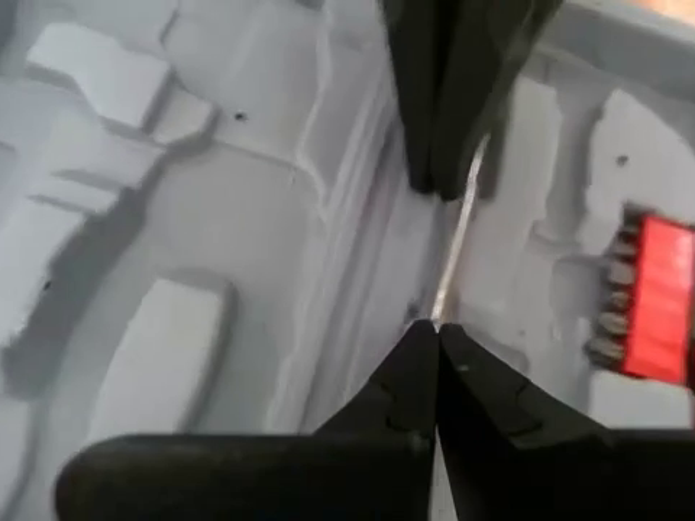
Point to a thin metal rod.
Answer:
(459, 238)

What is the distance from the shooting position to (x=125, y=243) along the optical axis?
147 mm

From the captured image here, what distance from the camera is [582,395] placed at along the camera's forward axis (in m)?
0.13

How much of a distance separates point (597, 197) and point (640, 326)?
0.04m

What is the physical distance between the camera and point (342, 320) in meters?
0.14

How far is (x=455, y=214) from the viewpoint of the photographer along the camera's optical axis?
0.14 meters

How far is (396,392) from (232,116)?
0.12m

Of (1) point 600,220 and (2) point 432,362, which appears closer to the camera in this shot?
(2) point 432,362

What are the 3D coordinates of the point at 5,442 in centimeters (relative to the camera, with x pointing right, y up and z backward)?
(-8.7, -4.6, -12.7)

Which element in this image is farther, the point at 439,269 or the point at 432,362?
the point at 439,269

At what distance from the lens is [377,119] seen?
15.6 centimetres

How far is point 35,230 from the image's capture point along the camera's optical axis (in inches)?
5.43

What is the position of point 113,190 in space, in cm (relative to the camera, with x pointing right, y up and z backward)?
(-6.9, 2.1, -14.6)

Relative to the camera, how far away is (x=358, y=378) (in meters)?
0.13

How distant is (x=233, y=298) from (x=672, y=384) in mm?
132

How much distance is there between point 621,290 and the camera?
13.9cm

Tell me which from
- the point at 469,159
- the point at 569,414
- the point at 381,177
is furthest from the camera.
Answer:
the point at 381,177

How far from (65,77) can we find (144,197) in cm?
4.6
